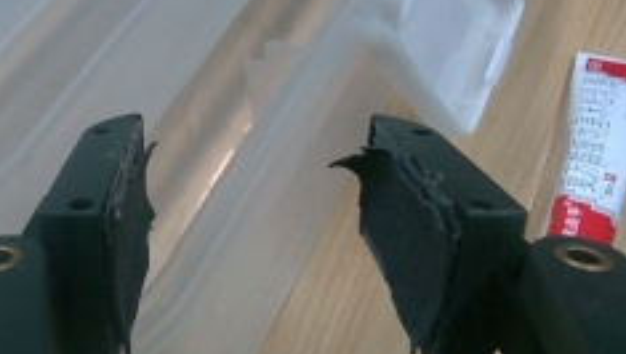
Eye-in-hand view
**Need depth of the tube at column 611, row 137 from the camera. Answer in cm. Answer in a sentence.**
I'd estimate 23 cm.

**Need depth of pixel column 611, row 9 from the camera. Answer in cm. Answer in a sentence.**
I'd estimate 29 cm.

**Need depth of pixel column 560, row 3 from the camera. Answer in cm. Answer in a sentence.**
I'd estimate 29 cm.

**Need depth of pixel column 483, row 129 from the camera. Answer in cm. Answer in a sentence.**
I'd estimate 25 cm.

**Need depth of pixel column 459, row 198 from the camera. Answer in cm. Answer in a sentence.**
I'd estimate 8 cm.

